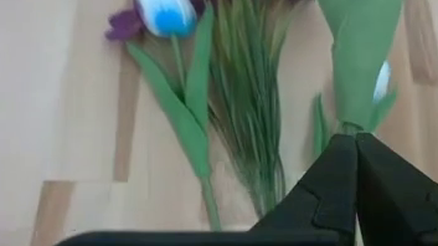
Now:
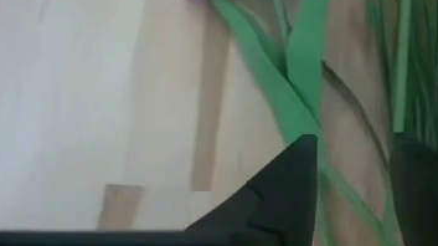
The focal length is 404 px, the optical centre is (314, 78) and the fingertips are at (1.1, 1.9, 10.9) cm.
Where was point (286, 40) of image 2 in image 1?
[183, 81]
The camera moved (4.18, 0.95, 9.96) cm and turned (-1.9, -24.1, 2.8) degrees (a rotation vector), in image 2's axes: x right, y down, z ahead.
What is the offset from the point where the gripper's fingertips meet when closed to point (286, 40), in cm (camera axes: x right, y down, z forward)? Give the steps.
In image 1: (183, 81)
Lens distortion: small
Corrected for the turn = (183, 81) rotated by (1.9, 24.1, -2.8) degrees = (357, 70)
Disparity in x = 357 - 286 = 71 px
Pixels from centre = 357 - 314 = 43 px
Depth = (focal length * move right - pixels from centre * move ahead) / disparity = (404 * 4.18 - 43 * 9.96) / 71 = (1688.72 - 428.28) / 71 = 1260.44 / 71 = 17.8 cm
Right of the camera = (x - centre x) * depth / focal length = (286 - 314) * 17.8 / 404 = -1.2 cm
Down from the camera = (y - centre y) * depth / focal length = (40 - 78) * 17.8 / 404 = -1.7 cm
Offset = (right, down, depth) - fingertips = (-1.2, -1.7, 17.8) - (1.1, 1.9, 10.9) = (-2.3, -3.6, 6.9) cm
Would closing now pinch that exact spot? no
